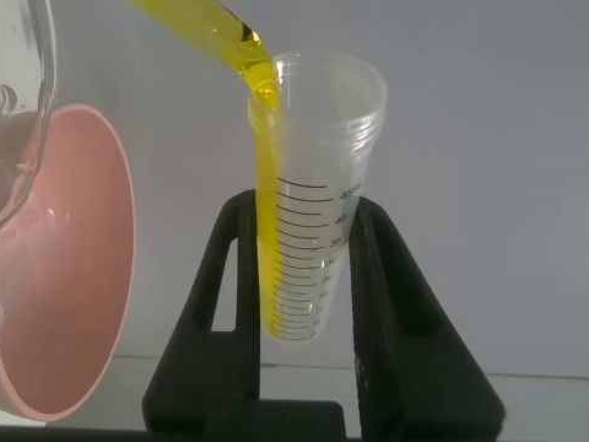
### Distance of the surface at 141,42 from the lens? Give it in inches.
Roughly 9.8 inches.

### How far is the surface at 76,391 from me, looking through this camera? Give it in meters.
Estimated at 0.193 meters.

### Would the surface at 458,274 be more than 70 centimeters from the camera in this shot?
no

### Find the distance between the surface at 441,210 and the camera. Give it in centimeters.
It's about 32.0 centimeters away.

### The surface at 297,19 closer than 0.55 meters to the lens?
yes

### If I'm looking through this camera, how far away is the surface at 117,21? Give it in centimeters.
24.3 centimeters, roughly.

